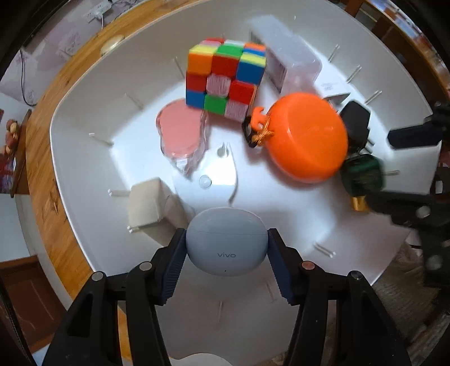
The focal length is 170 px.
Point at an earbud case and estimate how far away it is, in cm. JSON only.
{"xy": [226, 241], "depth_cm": 9.5}
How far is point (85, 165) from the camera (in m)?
0.11
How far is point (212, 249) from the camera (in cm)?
9.4
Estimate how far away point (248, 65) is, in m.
0.09
